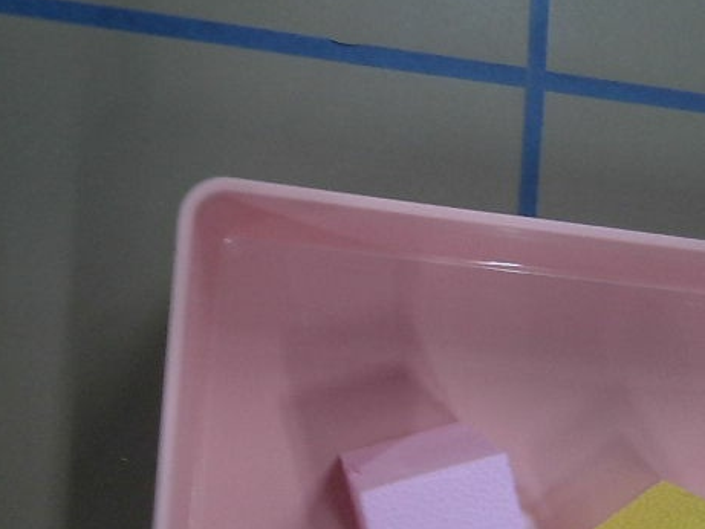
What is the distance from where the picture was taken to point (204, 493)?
322mm

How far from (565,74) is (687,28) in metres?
0.073

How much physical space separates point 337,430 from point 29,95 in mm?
206

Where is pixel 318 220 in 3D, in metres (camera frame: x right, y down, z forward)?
(-0.013, -0.017, 0.272)

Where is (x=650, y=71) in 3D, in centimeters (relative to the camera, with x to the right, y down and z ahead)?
(15.4, -10.0, 36.8)

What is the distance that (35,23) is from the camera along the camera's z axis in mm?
320

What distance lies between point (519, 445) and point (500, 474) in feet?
0.246

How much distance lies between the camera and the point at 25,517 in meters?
0.313

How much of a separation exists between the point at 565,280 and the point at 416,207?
140 millimetres

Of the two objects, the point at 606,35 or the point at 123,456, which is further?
the point at 606,35

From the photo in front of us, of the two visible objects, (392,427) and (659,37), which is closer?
(392,427)

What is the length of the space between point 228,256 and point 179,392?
10.9 cm

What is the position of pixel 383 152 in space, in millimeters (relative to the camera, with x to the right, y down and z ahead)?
(15, -54, 344)

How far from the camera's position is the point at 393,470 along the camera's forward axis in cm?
28.8

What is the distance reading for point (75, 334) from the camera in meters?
0.318

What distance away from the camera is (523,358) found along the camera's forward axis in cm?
34.7

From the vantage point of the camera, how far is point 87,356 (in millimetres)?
319

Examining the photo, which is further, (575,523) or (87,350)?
(575,523)

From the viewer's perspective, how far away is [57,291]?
0.318 m

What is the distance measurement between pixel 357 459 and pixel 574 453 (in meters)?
0.113

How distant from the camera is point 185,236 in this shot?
22.4 cm
